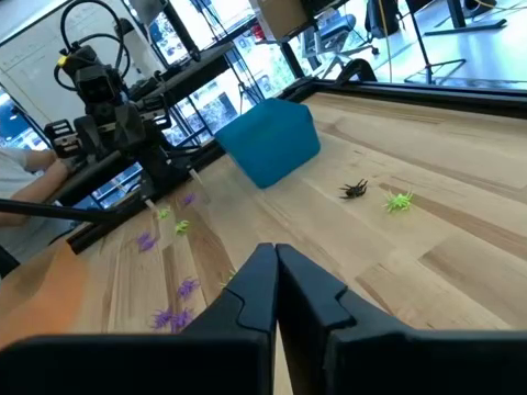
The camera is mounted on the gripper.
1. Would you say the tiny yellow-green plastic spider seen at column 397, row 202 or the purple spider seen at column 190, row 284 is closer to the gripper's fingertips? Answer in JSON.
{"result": "tiny yellow-green plastic spider"}
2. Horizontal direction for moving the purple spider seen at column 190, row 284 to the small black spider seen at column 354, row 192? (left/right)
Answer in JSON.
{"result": "right"}
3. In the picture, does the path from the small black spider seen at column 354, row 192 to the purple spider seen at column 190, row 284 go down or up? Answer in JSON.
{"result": "down"}
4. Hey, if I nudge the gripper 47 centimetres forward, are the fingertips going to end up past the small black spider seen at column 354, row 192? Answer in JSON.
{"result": true}
